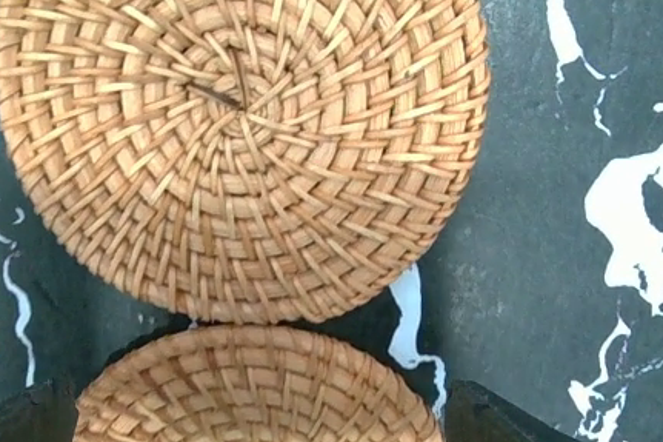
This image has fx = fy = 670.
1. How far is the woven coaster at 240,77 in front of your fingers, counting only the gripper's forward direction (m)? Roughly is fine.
0.04 meters.
